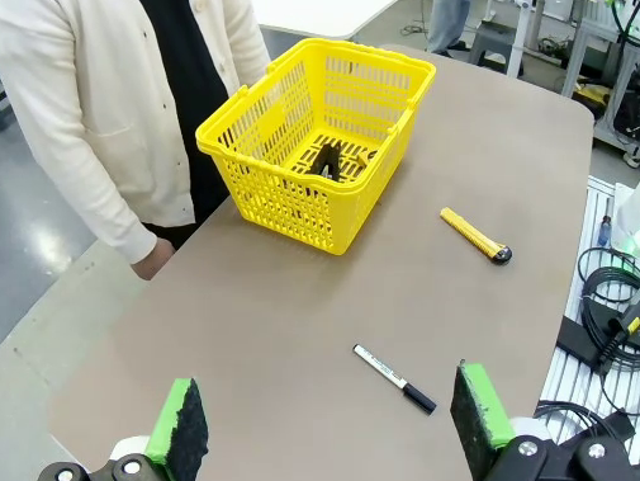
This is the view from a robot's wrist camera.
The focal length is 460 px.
farther from lens, the point at (600, 31) or the black stapler near (326, 160): point at (600, 31)
dist the point at (71, 32) to the black stapler near (326, 160) (mm): 471
distance between the point at (288, 363) and the point at (392, 224) (mm): 294
the point at (71, 32) camera distance (mm): 500
measured depth of the point at (240, 278) (mm): 694
